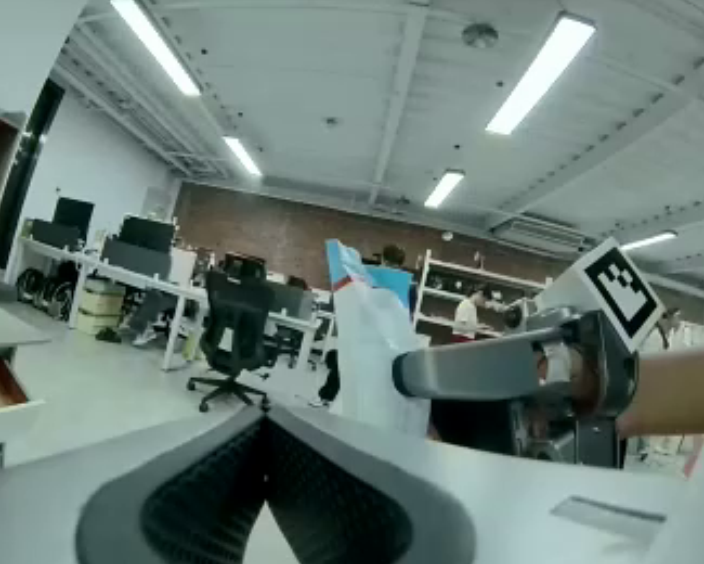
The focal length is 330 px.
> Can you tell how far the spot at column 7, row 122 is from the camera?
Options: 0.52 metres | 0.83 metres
0.52 metres
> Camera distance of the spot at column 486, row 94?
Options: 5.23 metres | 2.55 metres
2.55 metres
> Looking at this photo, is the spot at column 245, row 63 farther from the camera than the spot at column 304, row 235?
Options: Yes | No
No
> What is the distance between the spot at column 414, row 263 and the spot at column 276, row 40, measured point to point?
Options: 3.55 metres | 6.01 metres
3.55 metres
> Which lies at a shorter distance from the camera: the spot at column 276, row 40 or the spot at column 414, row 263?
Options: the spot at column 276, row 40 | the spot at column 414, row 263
the spot at column 276, row 40
